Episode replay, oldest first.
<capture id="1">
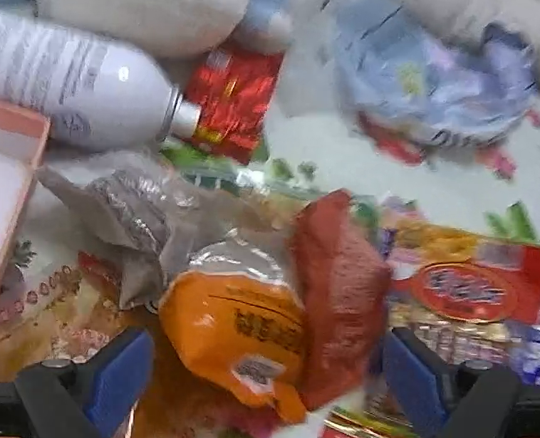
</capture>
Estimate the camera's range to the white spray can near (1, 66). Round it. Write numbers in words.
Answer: Nine inches.
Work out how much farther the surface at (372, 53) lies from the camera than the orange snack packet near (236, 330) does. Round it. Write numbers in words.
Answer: Nine inches.
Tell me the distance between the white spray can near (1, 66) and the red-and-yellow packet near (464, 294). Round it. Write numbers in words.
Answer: Eleven inches.
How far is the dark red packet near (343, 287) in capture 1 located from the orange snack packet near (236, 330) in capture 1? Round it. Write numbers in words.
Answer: Three inches.
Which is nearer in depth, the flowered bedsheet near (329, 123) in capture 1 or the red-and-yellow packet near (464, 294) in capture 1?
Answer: The red-and-yellow packet.
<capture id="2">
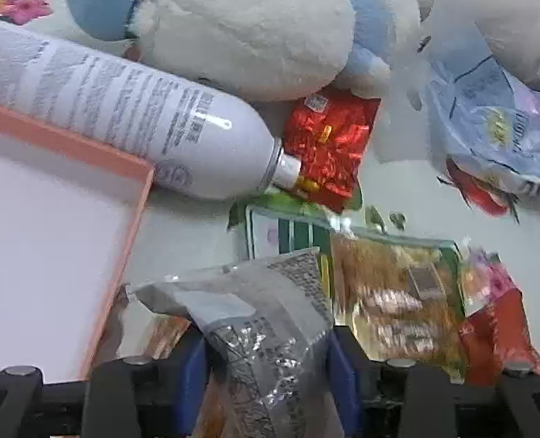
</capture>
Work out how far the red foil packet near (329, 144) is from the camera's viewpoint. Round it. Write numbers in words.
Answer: Fourteen inches.
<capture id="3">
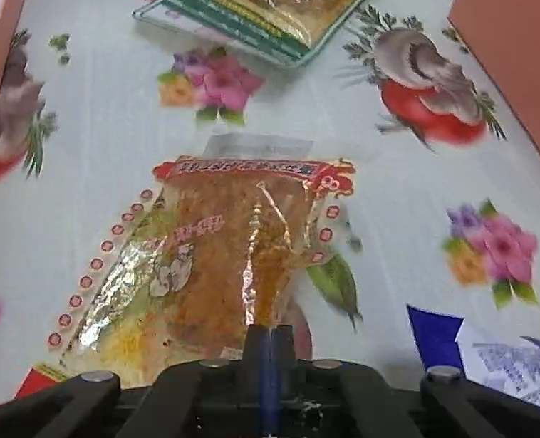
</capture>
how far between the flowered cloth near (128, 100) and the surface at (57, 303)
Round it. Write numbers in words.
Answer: Five inches.
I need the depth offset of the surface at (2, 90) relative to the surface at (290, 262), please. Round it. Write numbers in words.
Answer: Four inches.
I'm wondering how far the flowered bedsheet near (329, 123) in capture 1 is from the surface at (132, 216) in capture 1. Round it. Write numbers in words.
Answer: Eight inches.
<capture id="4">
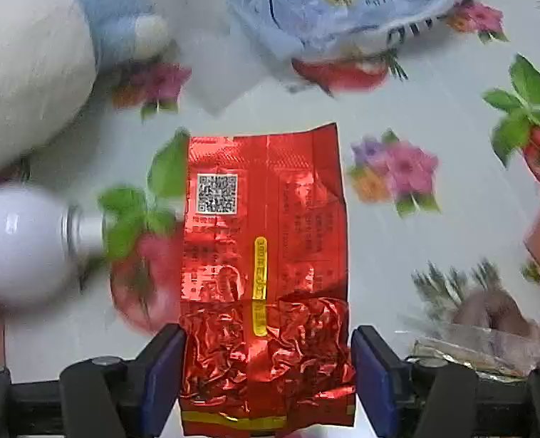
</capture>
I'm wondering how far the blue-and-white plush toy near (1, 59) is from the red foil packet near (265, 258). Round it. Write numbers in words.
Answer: Seven inches.
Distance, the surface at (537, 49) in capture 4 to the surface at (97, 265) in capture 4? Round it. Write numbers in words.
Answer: Fourteen inches.
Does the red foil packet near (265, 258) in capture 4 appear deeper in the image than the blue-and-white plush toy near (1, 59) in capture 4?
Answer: No.
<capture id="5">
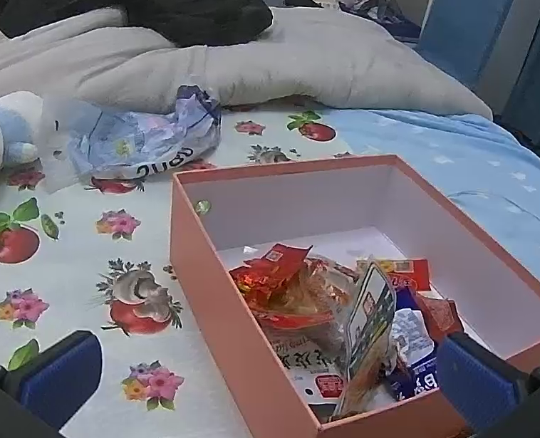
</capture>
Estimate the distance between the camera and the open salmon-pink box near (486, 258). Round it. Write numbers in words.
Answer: Twenty-two inches.
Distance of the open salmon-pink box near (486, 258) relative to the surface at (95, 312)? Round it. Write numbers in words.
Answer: Seventeen inches.
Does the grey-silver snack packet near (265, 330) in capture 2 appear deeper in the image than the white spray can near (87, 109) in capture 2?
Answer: No.
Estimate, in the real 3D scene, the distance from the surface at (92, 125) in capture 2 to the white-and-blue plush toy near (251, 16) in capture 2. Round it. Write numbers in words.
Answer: Four inches.
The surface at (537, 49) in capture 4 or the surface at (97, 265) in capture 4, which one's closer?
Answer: The surface at (97, 265) in capture 4.
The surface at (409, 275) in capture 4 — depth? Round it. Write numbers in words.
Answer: Eleven inches.
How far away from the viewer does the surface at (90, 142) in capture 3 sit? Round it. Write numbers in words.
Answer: Ten inches.
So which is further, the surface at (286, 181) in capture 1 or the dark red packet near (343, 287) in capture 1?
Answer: The surface at (286, 181) in capture 1.
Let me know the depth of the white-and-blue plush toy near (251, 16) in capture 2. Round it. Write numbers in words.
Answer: Eleven inches.
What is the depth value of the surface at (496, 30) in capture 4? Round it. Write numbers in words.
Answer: Fifteen inches.
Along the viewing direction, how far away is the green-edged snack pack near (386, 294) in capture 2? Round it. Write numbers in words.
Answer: Twelve inches.
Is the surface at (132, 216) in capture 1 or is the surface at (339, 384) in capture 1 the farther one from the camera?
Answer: The surface at (339, 384) in capture 1.
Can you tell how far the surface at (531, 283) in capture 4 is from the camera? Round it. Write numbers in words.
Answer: Eleven inches.
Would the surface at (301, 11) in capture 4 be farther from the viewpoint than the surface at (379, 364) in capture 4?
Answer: Yes.
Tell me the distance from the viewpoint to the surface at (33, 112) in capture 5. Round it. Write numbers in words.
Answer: Twenty-seven inches.
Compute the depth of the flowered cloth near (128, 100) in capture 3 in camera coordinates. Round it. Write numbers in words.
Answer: Eleven inches.
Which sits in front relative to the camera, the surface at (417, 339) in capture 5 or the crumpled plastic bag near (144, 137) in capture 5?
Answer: The surface at (417, 339) in capture 5.
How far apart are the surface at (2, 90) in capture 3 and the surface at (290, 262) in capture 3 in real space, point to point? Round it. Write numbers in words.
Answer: Eight inches.
